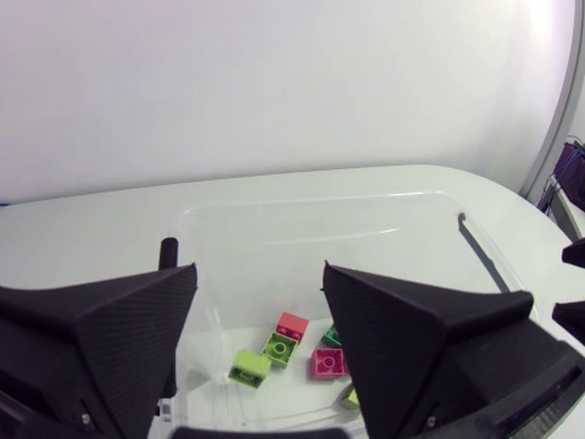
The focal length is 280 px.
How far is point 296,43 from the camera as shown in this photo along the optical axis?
0.404m

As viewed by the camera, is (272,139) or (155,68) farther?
(272,139)

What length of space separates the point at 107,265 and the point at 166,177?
0.728ft

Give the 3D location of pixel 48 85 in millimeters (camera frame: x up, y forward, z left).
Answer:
(218, 282, 401)

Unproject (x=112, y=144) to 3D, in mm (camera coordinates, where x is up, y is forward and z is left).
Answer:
(133, 409, 323)

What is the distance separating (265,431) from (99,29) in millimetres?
575

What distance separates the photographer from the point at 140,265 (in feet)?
1.164

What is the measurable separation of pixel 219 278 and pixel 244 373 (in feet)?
0.306

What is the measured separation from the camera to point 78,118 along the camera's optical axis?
1.142ft

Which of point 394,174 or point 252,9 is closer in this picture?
point 252,9

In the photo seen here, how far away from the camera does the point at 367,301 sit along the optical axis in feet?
0.238

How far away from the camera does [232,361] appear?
0.921 ft

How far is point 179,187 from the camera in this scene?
0.499 metres

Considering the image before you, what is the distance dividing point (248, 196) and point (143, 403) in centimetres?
45.4

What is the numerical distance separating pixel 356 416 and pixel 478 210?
0.557 metres

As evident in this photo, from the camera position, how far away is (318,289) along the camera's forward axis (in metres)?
0.297

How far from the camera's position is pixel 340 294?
91 millimetres

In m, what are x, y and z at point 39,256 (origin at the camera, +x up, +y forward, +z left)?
(-0.074, 0.313, 0.414)

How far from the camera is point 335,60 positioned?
1.464 feet

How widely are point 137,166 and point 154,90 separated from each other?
0.155 m

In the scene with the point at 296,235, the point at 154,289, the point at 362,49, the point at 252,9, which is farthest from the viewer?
the point at 362,49

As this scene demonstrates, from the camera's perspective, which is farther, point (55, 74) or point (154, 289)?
point (55, 74)

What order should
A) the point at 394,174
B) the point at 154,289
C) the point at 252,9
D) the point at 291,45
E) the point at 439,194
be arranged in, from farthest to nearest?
the point at 394,174 → the point at 291,45 → the point at 252,9 → the point at 439,194 → the point at 154,289
